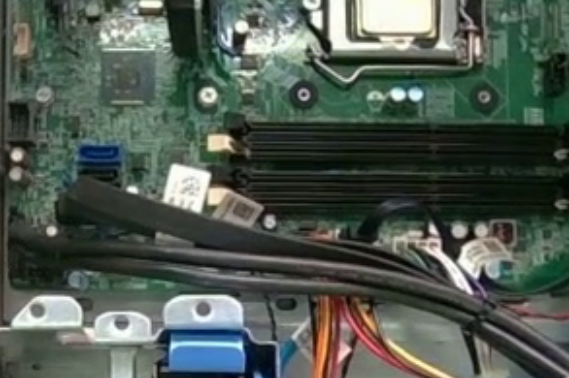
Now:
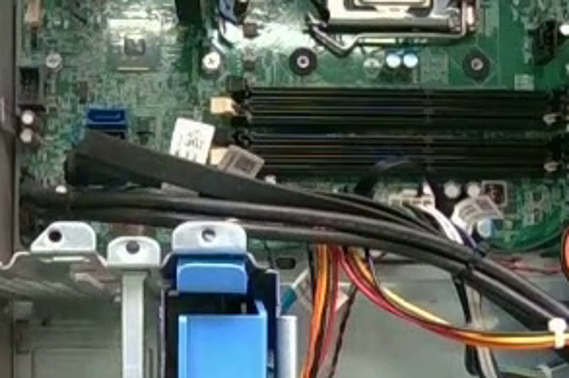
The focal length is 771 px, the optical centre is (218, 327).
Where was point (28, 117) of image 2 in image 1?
[17, 154]
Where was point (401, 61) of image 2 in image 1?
[405, 94]
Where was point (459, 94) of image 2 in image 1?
[465, 128]
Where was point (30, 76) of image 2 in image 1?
[19, 111]
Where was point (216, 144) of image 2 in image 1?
[214, 183]
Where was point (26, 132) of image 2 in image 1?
[15, 170]
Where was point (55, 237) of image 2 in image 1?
[38, 312]
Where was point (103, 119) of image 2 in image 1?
[96, 155]
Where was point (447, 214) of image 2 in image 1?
[454, 256]
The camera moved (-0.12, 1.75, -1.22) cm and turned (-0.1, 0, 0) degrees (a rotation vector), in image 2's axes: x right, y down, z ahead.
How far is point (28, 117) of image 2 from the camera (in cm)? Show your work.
Match in image 1: (17, 154)
Lens distortion: small
With the camera's turn undone = (17, 154) rotated by (0.1, 0, 0) degrees = (17, 153)
Parallax in y = 153 - 117 = 36 px
Pixels from centre = 153 - 327 = -174 px
Depth = (focal length * move down - pixels from centre * move ahead) / parallax = (771 * 1.75 - (-174) * (-1.22)) / 36 = (1349.25 - 212.28) / 36 = 1136.97 / 36 = 31.6 cm
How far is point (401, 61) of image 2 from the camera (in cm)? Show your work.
Match in image 1: (405, 94)
Lens distortion: small
With the camera's turn undone = (405, 94) rotated by (0.1, 0, 0) degrees = (405, 93)
Parallax in y = 93 - 61 = 32 px
Pixels from centre = 93 - 327 = -234 px
Depth = (focal length * move down - pixels from centre * move ahead) / parallax = (771 * 1.75 - (-234) * (-1.22)) / 32 = (1349.25 - 285.48) / 32 = 1063.77 / 32 = 33.2 cm
